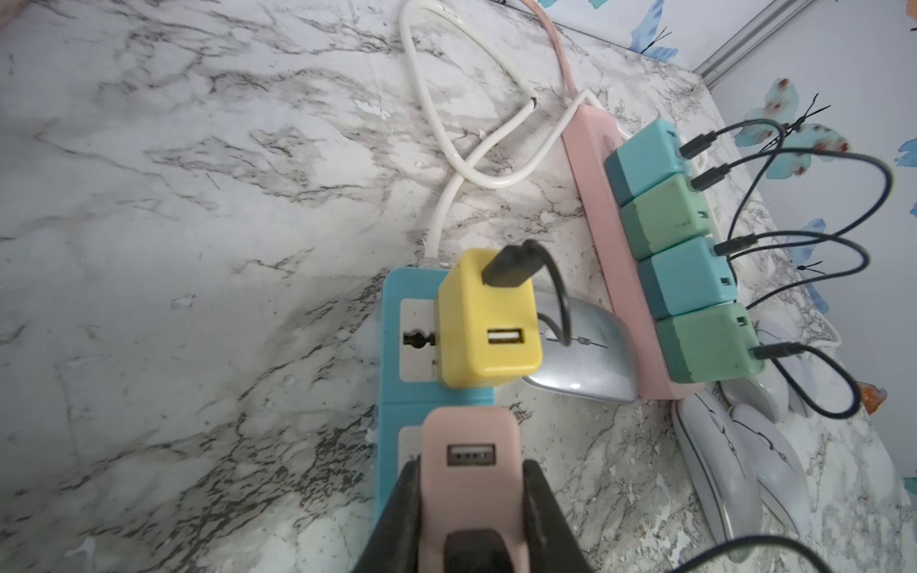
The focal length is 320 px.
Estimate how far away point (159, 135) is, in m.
0.144
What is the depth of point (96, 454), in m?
0.108
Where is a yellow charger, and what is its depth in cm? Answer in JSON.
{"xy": [488, 335], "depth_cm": 10.9}
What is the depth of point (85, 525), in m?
0.103
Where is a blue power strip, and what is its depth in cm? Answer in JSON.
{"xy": [409, 400], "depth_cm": 12.9}
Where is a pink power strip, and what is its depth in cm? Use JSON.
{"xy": [590, 134], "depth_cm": 26.5}
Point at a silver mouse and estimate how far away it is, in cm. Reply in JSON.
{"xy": [724, 478], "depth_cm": 22.6}
